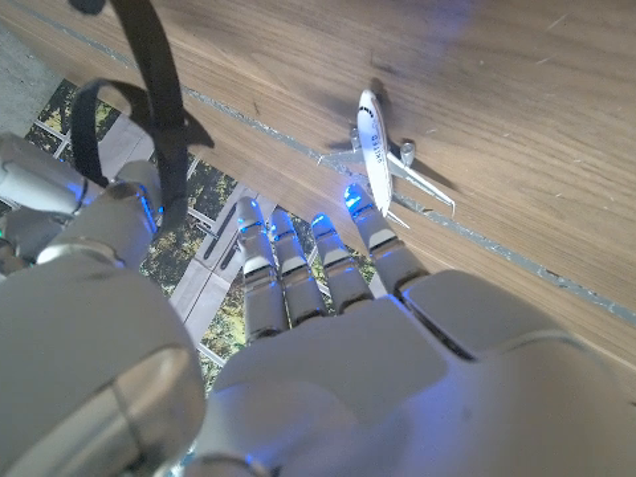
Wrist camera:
Estimate how far from the lens the spot at pixel (65, 60) is.
In camera coordinates, the spot at pixel (65, 60) has a depth of 56.9 cm.
depth of the small white toy airplane at (384, 157)
From the viewpoint of this photo, the small white toy airplane at (384, 157) is 21.8 cm away.
What's the camera's distance to the spot at pixel (467, 341)?
The spot at pixel (467, 341) is at a depth of 6.4 cm.
Depth of the spot at pixel (4, 139) from the viewer?
The spot at pixel (4, 139) is at a depth of 9.5 cm.
What distance is the spot at pixel (602, 70) from the camera at?
From where the picture was taken, the spot at pixel (602, 70) is about 12.3 cm away.
How much more remote from the camera is the spot at pixel (480, 54) than the spot at pixel (62, 200)?
The depth gap between the spot at pixel (62, 200) and the farther spot at pixel (480, 54) is 3.1 cm.
What distance separates the spot at pixel (208, 317) from the camera?
Seen from the camera, the spot at pixel (208, 317) lies at a depth of 54.1 cm.
